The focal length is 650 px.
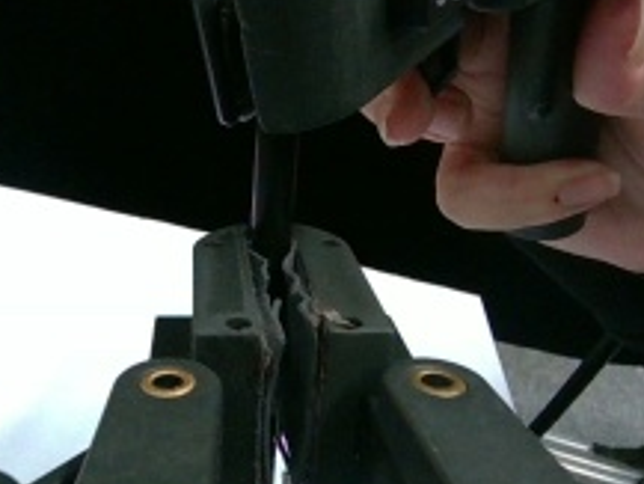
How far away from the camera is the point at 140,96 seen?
991 millimetres

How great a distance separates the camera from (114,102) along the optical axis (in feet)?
3.289

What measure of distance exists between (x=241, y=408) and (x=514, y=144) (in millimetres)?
118

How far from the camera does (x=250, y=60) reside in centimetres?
7.6

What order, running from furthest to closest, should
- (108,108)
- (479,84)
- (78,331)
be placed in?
1. (108,108)
2. (78,331)
3. (479,84)

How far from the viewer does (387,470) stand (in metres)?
0.077

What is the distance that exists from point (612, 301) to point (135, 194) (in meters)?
0.918

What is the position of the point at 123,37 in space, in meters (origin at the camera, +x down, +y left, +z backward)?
(-0.316, 0.305, -0.962)

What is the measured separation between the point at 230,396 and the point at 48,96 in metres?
1.066

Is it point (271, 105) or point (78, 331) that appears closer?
point (271, 105)

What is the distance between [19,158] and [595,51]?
3.644ft

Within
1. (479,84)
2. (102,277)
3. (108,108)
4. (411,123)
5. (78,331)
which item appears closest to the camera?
(411,123)

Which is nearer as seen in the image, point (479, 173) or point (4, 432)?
point (479, 173)

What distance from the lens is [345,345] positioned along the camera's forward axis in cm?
8.0

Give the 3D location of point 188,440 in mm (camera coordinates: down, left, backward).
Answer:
(19, 13, -61)

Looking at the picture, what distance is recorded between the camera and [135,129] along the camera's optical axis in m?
1.015

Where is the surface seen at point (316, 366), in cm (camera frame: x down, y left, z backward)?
(1.6, 0.1, -8.1)

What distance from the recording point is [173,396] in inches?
2.65

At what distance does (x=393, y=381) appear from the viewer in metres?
0.075

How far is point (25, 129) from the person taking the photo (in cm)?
104.5

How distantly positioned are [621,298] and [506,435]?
19.7 cm

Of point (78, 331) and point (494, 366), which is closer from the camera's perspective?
point (78, 331)

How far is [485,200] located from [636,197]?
0.049 m
